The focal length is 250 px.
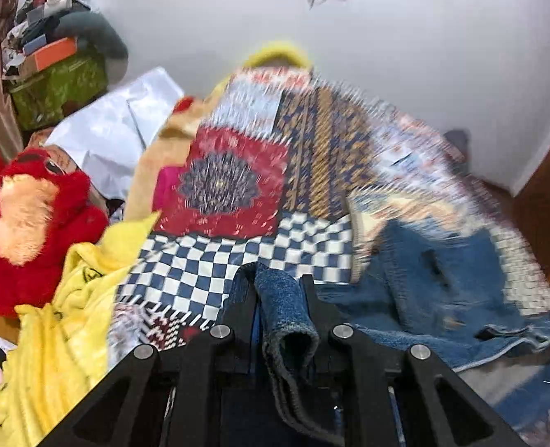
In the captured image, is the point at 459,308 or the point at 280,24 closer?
the point at 459,308

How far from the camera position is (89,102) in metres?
0.962

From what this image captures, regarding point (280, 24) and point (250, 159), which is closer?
point (250, 159)

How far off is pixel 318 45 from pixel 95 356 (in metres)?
1.333

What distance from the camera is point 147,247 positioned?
26.1 centimetres

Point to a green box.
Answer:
(59,86)

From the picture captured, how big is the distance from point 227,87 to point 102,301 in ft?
1.384

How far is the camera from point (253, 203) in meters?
0.334

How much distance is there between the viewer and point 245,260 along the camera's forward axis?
0.243 metres

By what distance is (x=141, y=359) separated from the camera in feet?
0.198

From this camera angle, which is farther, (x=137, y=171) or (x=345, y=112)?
(x=345, y=112)

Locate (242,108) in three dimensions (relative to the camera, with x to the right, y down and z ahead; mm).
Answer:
(-58, -200, 407)

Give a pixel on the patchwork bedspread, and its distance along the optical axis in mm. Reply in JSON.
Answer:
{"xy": [241, 185], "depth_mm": 352}

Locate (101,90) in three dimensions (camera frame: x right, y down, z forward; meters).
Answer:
(-0.993, -0.742, 1.031)

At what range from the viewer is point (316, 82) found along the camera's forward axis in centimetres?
47.4

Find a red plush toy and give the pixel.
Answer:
[35,226]

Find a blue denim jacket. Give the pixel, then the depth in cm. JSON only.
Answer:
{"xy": [438, 284], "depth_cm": 18.8}

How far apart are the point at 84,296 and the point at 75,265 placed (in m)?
0.065

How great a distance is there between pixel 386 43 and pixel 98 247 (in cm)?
136.6

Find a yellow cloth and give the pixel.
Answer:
(64, 333)

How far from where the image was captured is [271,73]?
1.607 feet

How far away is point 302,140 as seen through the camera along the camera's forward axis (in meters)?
0.397
